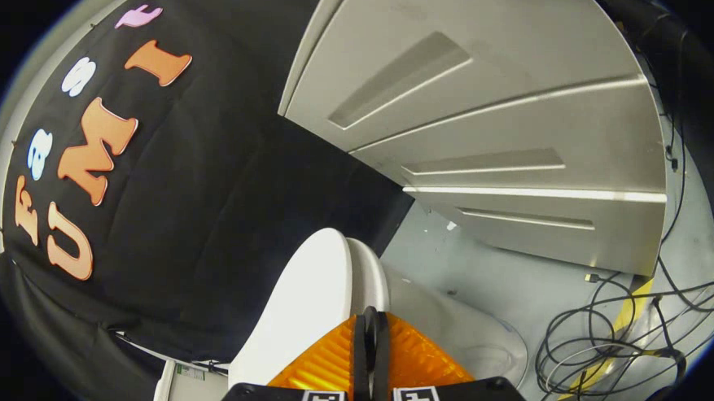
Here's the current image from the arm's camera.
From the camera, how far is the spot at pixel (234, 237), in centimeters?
100.3 centimeters

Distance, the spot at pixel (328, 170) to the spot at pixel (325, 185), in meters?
0.076 meters

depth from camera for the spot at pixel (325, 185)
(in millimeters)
1117 millimeters

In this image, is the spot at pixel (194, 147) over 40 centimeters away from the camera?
Yep

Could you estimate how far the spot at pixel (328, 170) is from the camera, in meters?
1.107 meters

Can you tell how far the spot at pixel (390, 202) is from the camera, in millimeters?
1268 millimeters

